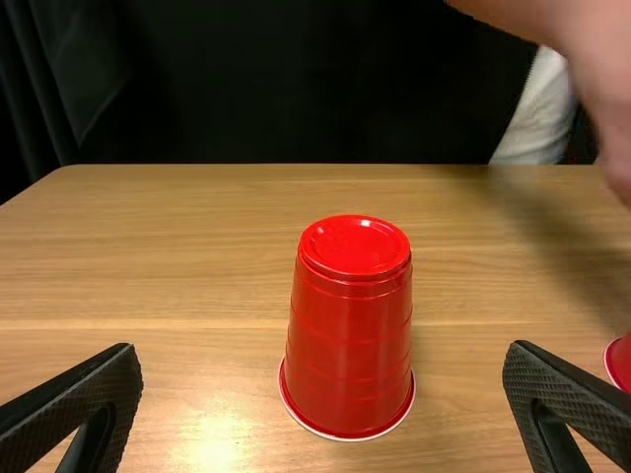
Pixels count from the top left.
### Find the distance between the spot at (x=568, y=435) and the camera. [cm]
6.5 cm

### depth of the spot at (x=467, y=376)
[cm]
27.2 cm

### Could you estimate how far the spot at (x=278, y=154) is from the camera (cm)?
64.6 cm

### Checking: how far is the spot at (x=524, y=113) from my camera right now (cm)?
59.5 cm

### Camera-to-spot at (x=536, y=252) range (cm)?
40.7 cm

